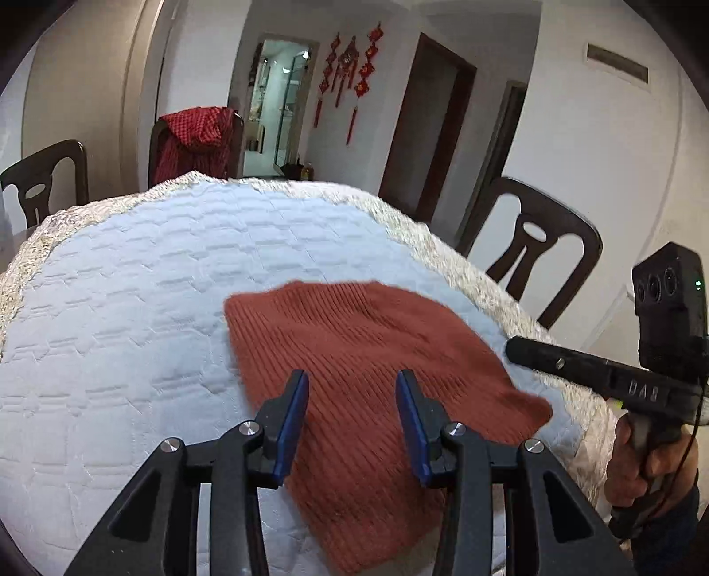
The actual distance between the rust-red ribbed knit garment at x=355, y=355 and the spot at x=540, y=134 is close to 151.3 cm.
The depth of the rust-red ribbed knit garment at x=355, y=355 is 17.1 cm.
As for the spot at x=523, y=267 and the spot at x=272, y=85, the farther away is the spot at x=272, y=85.
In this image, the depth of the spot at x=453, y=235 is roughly 283.4 cm.
